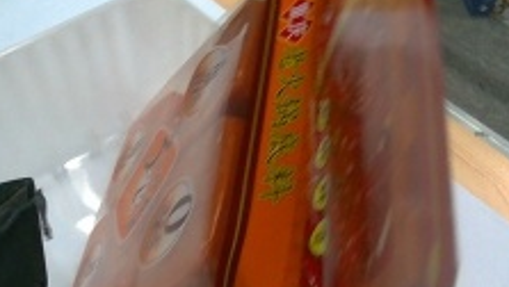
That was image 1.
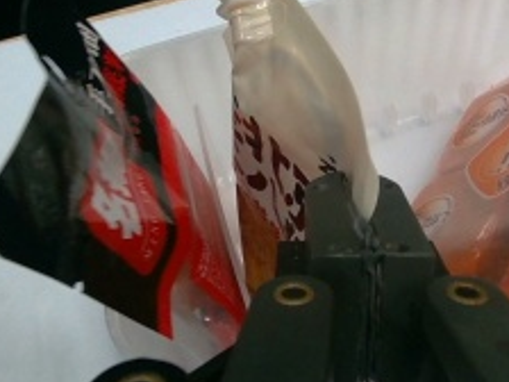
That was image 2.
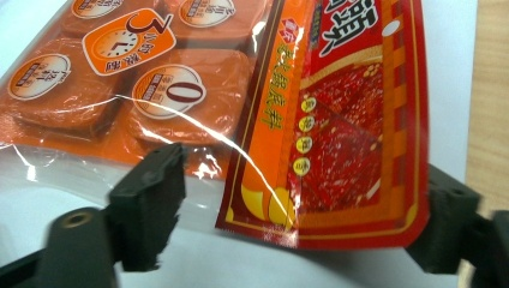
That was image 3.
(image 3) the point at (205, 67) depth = 14 centimeters
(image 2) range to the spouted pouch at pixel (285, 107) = 11 centimeters
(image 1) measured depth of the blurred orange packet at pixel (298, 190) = 13 centimeters
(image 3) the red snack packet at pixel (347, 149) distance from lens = 11 centimeters
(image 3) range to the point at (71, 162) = 15 centimeters
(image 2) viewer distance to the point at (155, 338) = 23 centimeters
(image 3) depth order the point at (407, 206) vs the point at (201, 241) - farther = The point at (201, 241)
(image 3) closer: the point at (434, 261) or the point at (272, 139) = The point at (434, 261)
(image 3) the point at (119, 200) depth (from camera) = 7 centimeters
